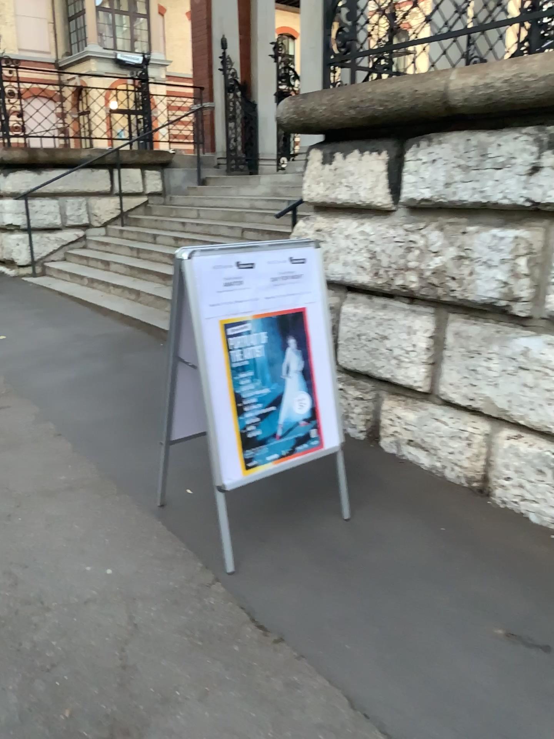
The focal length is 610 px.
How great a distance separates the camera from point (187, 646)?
1924mm

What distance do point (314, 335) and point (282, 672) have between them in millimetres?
1197

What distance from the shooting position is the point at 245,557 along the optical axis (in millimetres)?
2359

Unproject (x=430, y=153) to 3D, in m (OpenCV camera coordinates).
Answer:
(0.72, -0.97, 2.86)

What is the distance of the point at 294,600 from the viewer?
2133 millimetres

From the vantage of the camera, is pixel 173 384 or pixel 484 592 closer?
pixel 484 592

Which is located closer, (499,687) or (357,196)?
(499,687)

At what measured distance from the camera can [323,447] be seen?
2512mm

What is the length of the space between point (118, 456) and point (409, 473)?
4.85 ft

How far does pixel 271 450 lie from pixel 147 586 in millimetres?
664

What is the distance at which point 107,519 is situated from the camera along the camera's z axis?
2584 mm

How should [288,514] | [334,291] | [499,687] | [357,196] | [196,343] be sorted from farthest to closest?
[334,291] > [357,196] > [288,514] > [196,343] > [499,687]

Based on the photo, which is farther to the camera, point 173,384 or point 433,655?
point 173,384

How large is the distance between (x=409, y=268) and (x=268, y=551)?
1.51 m

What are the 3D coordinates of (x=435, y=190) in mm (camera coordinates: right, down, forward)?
(738, -788, 2834)

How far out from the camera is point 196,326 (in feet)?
7.07

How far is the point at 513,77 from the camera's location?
2.37 m

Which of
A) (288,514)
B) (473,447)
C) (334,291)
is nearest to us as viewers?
(288,514)

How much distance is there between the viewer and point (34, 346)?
4816mm

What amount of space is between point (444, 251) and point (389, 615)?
5.33 feet

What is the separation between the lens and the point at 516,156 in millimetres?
2518

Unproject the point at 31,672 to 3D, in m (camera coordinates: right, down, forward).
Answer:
(-0.72, 0.92, 1.81)

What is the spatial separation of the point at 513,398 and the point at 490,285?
1.63ft
